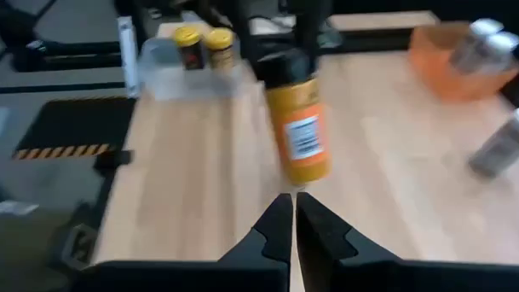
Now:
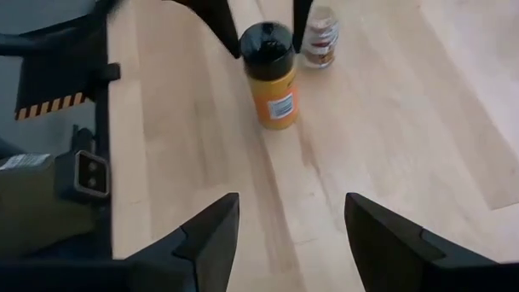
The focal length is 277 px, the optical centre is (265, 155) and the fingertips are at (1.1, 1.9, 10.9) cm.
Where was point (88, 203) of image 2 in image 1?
[66, 273]
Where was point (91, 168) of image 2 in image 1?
[81, 242]
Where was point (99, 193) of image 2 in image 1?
[80, 265]
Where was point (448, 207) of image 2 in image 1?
out of view
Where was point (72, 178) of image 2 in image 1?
[63, 247]
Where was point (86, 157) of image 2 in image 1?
[81, 231]
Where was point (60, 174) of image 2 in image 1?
[55, 241]
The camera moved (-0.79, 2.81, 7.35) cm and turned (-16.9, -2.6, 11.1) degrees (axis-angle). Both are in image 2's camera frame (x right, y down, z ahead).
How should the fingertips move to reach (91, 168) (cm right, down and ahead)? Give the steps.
Match in image 1: (81, 242)
Lens distortion: small
With the camera's turn undone = (81, 242) rotated by (16.9, 2.6, -11.1) degrees = (120, 186)
Disparity in x = 120 - 91 = 29 px
Pixels from centre = 120 - 265 = -145 px
Depth = (focal length * move right - pixels from centre * move ahead) / disparity = (277 * (-0.79) - (-145) * 7.35) / 29 = (-218.83 - (-1065.75)) / 29 = 846.92 / 29 = 29.2 cm
Right of the camera ~ -18.5 cm
Down from the camera ~ 1.4 cm
From the fingertips = (right, down, depth) - fingertips = (-18.5, 1.4, 29.2) - (1.1, 1.9, 10.9) = (-19.6, -0.5, 18.3) cm
Is that point where the fingertips would close? no
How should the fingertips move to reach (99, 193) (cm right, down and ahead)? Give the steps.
Match in image 1: (80, 265)
Lens distortion: small
With the camera's turn undone = (80, 265) rotated by (16.9, 2.6, -11.1) degrees = (126, 205)
Disparity in x = 126 - 99 = 27 px
Pixels from centre = 126 - 265 = -139 px
Depth = (focal length * move right - pixels from centre * move ahead) / disparity = (277 * (-0.79) - (-139) * 7.35) / 27 = (-218.83 - (-1021.65)) / 27 = 802.82 / 27 = 29.7 cm
Right of the camera ~ -18.0 cm
Down from the camera ~ 4.1 cm
From the fingertips = (right, down, depth) - fingertips = (-18.0, 4.1, 29.7) - (1.1, 1.9, 10.9) = (-19.1, 2.2, 18.8) cm
Is that point where the fingertips would close? no
